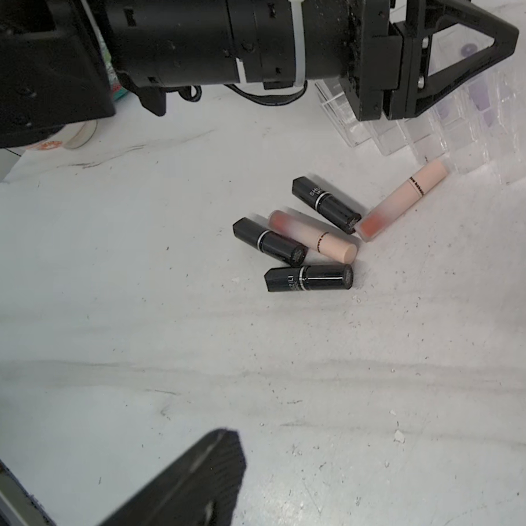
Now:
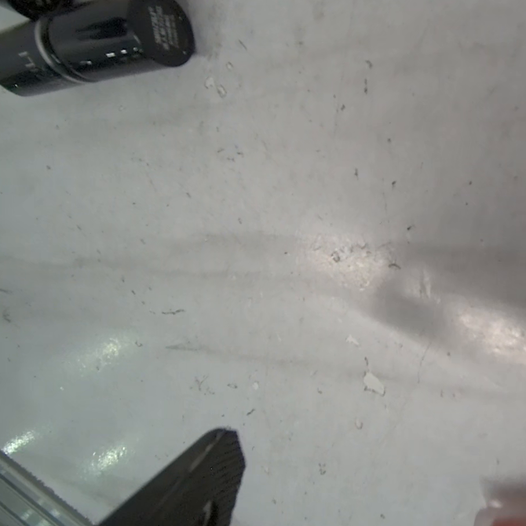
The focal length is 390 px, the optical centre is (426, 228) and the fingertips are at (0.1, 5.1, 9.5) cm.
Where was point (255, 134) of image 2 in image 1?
[369, 317]
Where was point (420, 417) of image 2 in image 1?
[420, 454]
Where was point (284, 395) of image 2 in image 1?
[347, 450]
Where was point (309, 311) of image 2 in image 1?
[373, 398]
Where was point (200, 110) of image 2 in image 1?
[346, 306]
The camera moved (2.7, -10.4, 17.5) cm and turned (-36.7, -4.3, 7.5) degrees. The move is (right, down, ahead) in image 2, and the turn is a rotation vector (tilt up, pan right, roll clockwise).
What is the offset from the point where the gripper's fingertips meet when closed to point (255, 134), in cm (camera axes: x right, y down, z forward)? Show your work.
Match in image 1: (369, 317)
Lens distortion: small
Without the rotation = (369, 317) rotated by (36.7, 4.3, -7.5) degrees = (392, 62)
Shift in x = 392 - 255 = 137 px
Pixels from centre = 392 - 426 = -34 px
Depth = (focal length × move right - pixels from centre × move ahead) / shift = (390 × 2.7 - (-34) × 17.5) / 137 = (1053 - (-595)) / 137 = 1648 / 137 = 12.0 cm
Right of the camera ≈ -5.2 cm
Down from the camera ≈ -2.7 cm
From the fingertips = (right, down, depth) - fingertips = (-5.2, -2.7, 12.0) - (0.1, 5.1, 9.5) = (-5.3, -7.8, 2.5) cm
Would the fingertips close on that exact spot? no
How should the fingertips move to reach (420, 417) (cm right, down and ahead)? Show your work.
Match in image 1: (420, 454)
Lens distortion: small
Without the rotation = (420, 454) rotated by (36.7, 4.3, -7.5) degrees = (459, 181)
Shift in y = 181 - 417 = -236 px
Pixels from centre = 181 - 228 = -47 px
Depth = (focal length × move down - pixels from centre × move ahead) / shift = (390 × (-10.4) - (-47) × 17.5) / (-236) = (-4056 - (-822.5)) / (-236) = -3233.5 / (-236) = 13.7 cm
Right of the camera ≈ -0.2 cm
Down from the camera ≈ 6.2 cm
From the fingertips = (right, down, depth) - fingertips = (-0.2, 6.2, 13.7) - (0.1, 5.1, 9.5) = (-0.3, 1.1, 4.2) cm
Would the fingertips close on that exact spot? no
